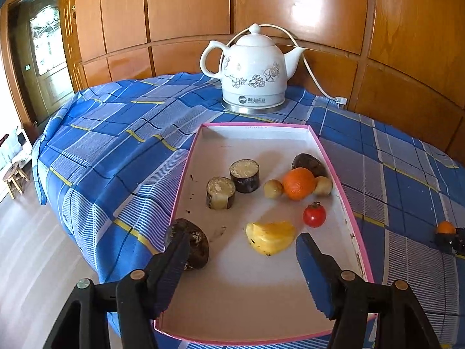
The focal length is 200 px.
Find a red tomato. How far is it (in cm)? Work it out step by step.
Pixel: (314, 215)
Opposite edges: (306, 225), (323, 206)
Size in pixels = √((323 − 306)² + (225 − 206)²) = 25 px
True size ≈ 2.7 cm
Depth = focal length × true size / size in pixels = 200 × 2.7 / 25 = 21.6 cm
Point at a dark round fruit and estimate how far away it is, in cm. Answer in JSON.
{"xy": [195, 248], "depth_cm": 16.2}
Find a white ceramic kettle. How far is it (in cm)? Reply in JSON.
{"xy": [252, 71], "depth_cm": 34.7}
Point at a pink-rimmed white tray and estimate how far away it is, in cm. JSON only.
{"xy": [336, 180], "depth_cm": 22.8}
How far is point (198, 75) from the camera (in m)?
0.615
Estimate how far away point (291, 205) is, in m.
0.234
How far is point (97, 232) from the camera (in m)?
0.189
